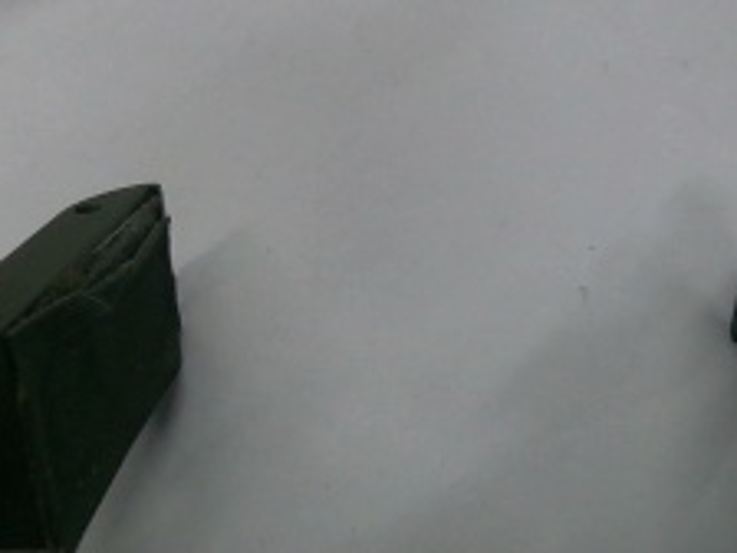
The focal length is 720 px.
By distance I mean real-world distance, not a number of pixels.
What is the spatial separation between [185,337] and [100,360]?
0.029 metres

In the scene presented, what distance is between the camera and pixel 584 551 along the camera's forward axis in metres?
0.090

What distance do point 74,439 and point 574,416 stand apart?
0.062 metres

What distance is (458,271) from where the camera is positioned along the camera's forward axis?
10.6 centimetres

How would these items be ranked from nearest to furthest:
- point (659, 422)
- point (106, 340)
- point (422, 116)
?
point (106, 340) → point (659, 422) → point (422, 116)

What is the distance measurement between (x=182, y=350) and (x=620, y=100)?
80mm

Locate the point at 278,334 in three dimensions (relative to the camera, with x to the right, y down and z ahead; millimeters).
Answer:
(-13, 8, 103)

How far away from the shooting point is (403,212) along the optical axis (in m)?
0.110

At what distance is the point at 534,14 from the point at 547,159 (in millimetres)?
30

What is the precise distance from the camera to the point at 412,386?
3.91 inches

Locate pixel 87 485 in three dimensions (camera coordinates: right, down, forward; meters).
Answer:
(-0.027, 0.020, 0.072)

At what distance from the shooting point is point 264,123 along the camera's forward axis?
117 millimetres

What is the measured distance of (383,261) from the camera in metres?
0.107

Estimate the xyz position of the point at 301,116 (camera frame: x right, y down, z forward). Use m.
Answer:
(-0.011, -0.026, 0.117)

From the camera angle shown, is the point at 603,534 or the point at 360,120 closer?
the point at 603,534

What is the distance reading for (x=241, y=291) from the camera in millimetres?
106

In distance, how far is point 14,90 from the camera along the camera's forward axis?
12.1 centimetres

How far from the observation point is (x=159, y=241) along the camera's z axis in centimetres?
8.6

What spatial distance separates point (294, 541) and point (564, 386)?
41 mm

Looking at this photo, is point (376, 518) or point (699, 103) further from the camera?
point (699, 103)

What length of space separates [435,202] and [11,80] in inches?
2.94

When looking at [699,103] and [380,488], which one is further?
[699,103]

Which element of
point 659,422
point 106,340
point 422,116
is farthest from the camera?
point 422,116
